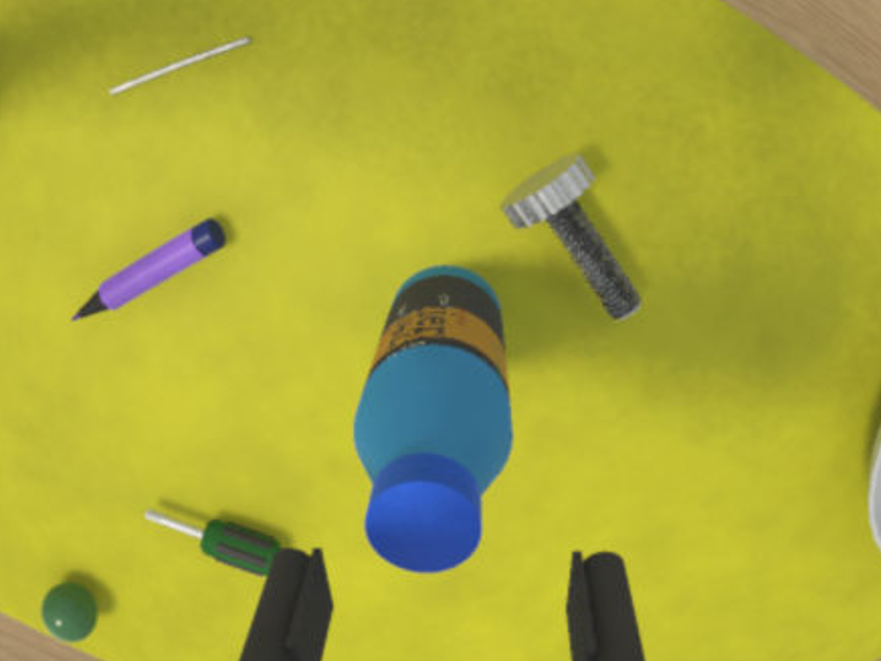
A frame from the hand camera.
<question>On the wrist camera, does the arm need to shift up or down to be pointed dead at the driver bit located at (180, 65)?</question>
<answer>up</answer>
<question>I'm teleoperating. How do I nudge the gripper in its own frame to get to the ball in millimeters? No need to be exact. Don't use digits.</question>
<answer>two hundred fifty millimetres left, then one hundred sixty-six millimetres down, then one hundred sixteen millimetres forward</answer>
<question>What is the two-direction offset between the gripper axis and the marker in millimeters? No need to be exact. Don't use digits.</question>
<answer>one hundred thirty-seven millimetres left, then thirty-eight millimetres up</answer>
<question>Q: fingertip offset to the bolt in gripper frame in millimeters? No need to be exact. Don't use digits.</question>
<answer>forty-three millimetres right, then fifty-one millimetres up, then one hundred thirty-five millimetres forward</answer>
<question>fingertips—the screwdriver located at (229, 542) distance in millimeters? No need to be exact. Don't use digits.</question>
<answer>two hundred sixteen millimetres</answer>
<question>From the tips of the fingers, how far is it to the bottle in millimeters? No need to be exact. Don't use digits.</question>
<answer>forty-four millimetres</answer>
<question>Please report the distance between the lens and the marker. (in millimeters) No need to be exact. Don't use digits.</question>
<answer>two hundred seventy millimetres</answer>
